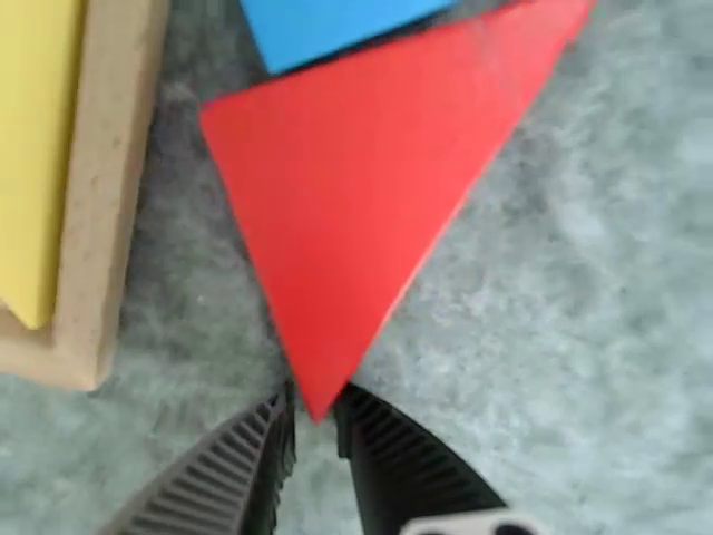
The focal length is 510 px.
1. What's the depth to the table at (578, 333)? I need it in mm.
109 millimetres.
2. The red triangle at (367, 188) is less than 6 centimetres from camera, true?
no
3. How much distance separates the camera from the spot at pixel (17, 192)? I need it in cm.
Approximately 9.0 centimetres.
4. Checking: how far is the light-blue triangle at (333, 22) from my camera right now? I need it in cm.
Looks like 7.7 centimetres.
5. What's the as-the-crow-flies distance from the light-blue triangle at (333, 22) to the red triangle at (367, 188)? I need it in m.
It's about 0.026 metres.
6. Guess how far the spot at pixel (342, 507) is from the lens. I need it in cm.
About 14.4 centimetres from the camera.
